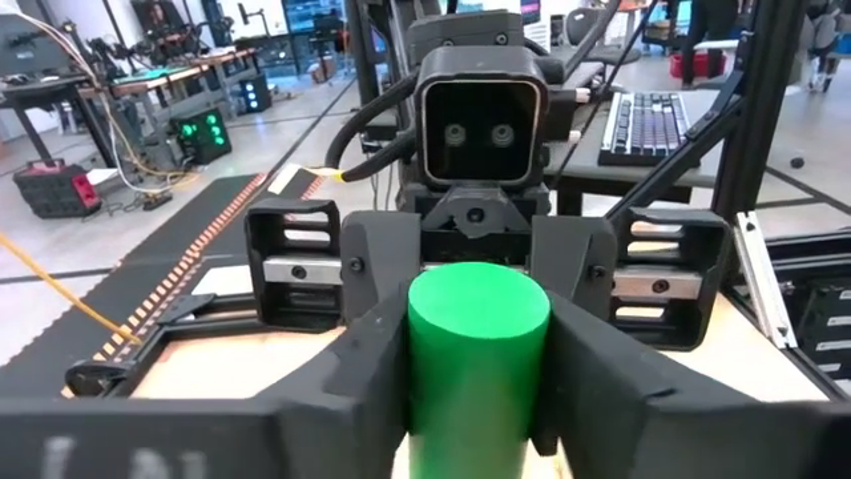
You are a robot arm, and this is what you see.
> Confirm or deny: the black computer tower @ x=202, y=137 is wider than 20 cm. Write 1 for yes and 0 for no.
1
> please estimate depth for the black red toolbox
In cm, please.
345.1
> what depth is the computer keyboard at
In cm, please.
82.9
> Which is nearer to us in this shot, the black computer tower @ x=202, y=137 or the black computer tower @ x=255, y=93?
black computer tower @ x=202, y=137
